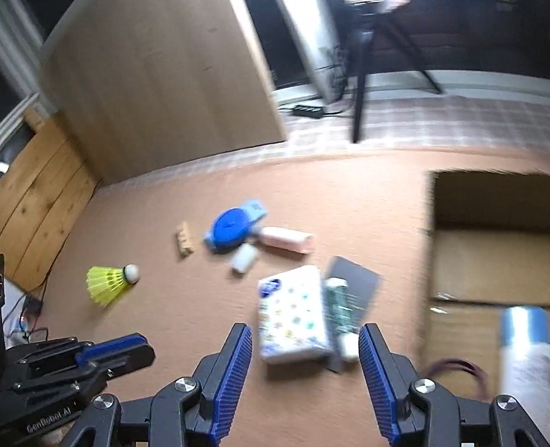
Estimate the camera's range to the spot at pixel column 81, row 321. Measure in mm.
about 403mm

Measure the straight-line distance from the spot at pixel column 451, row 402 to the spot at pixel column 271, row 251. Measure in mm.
about 264mm

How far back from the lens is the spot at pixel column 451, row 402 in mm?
about 57mm

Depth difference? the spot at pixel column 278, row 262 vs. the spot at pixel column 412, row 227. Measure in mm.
about 41mm

